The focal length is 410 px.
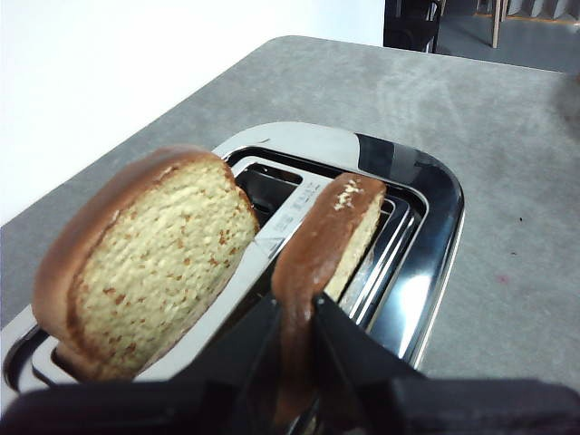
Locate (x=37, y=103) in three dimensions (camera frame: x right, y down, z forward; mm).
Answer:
(-316, -140, 503)

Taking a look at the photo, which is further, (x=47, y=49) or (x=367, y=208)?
(x=47, y=49)

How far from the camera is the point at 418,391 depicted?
0.055m

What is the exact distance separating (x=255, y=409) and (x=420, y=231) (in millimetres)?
130

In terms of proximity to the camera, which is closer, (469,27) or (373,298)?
(373,298)

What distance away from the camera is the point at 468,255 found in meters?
0.413

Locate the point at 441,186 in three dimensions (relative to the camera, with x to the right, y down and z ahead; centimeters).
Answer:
(7.6, -1.7, 21.7)

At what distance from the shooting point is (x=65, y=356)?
160 mm

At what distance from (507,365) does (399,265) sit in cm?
21.5

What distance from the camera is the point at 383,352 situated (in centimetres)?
8.9

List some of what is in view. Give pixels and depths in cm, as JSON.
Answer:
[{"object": "narrower domed slice", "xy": [150, 262], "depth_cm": 17.1}, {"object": "bread", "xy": [317, 240], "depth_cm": 12.5}]

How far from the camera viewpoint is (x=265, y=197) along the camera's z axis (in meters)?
0.247

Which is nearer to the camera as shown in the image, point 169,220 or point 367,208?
point 367,208

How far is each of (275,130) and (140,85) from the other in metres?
0.445

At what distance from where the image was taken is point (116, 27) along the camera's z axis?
563 millimetres

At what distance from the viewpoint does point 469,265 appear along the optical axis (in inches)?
15.89

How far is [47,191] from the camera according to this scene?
55.3 cm
